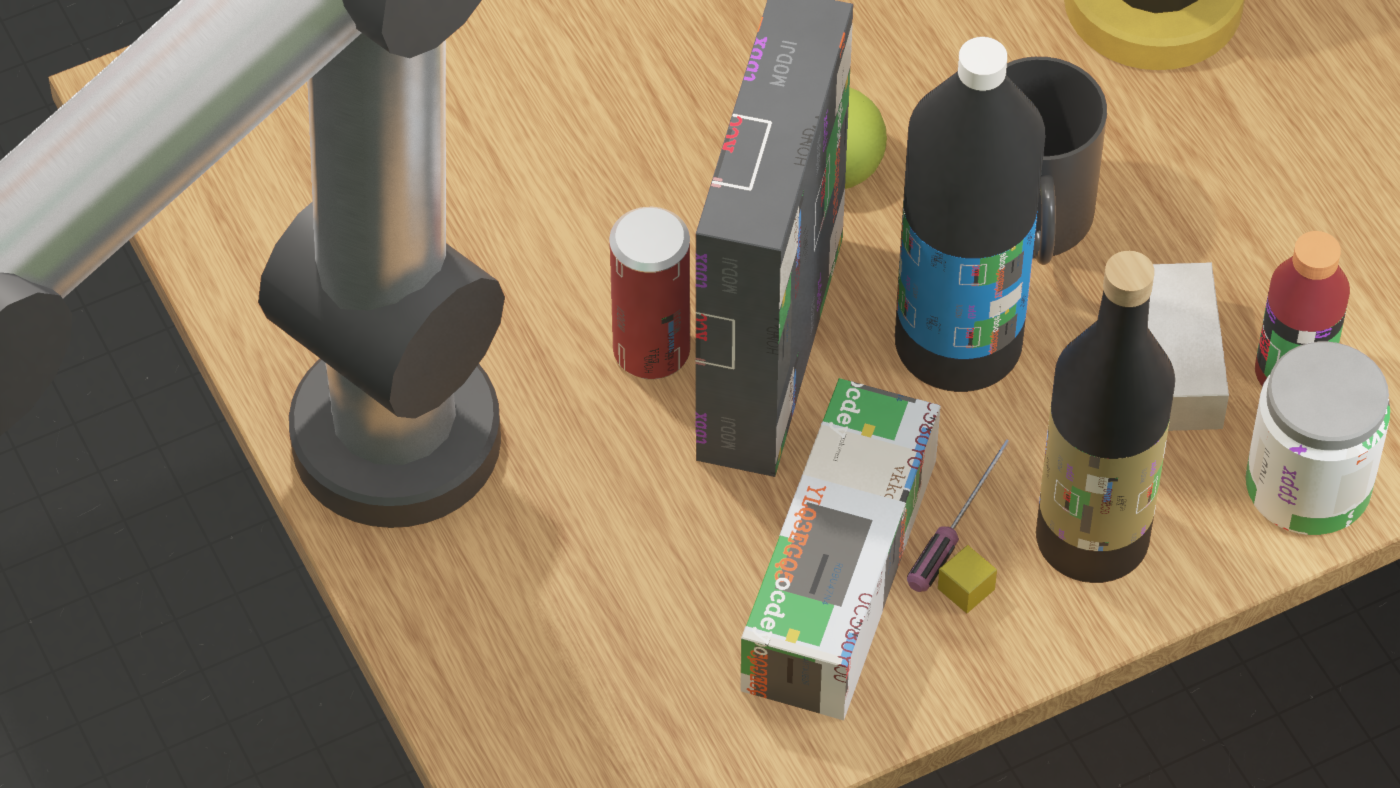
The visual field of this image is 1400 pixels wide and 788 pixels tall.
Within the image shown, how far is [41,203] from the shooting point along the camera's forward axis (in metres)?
2.450

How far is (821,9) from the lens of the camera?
2.794 meters

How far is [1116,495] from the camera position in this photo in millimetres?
2768

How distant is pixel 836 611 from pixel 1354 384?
0.369 m

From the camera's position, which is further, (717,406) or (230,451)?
(230,451)

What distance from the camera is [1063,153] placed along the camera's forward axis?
3.034 metres

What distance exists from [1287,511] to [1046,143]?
13.44 inches

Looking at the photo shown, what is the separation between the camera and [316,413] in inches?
113.78

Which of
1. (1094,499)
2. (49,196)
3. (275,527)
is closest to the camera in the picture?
(49,196)

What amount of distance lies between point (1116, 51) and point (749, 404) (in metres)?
0.441

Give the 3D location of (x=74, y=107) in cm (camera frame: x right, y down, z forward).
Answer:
(-35.7, -16.3, 246.9)

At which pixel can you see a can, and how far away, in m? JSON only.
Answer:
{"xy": [650, 292], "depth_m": 2.857}

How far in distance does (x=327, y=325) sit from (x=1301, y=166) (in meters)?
0.737

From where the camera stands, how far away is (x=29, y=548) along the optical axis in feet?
12.309

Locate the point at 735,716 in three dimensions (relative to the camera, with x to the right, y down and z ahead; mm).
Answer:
(23, 209, 2800)

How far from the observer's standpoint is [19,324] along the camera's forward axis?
244.9cm

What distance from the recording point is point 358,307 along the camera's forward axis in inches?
107.25

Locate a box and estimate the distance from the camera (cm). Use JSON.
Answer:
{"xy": [771, 233], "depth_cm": 269.4}
